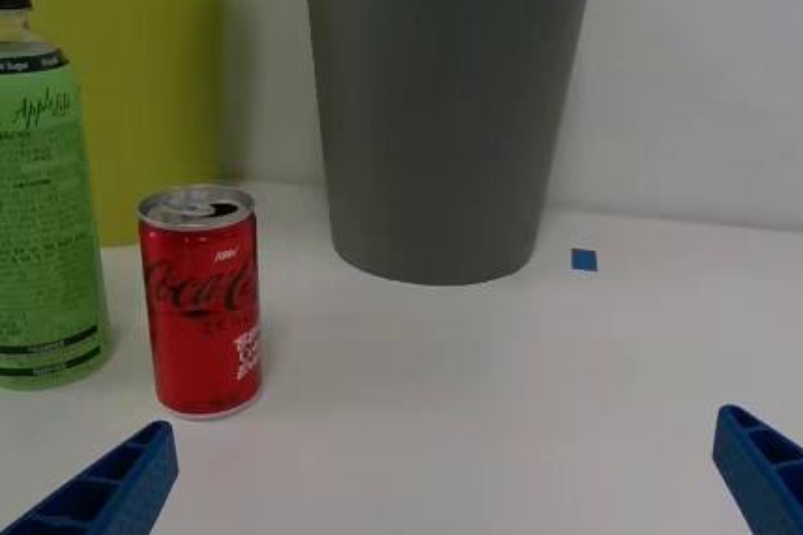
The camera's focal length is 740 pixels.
[request] Longest side of the small red can near x=201, y=302 — how long?
[reply] 112 mm
[request] How far from the small red can near x=201, y=302 is the light green bin near x=131, y=55?
[reply] 237 mm
[request] Looking at the small red can near x=201, y=302, how wide is it?
[reply] 50 mm
[request] How far do you reckon the green-labelled plastic bottle near x=42, y=221 is from the gray bin near x=450, y=109?
[reply] 235 mm
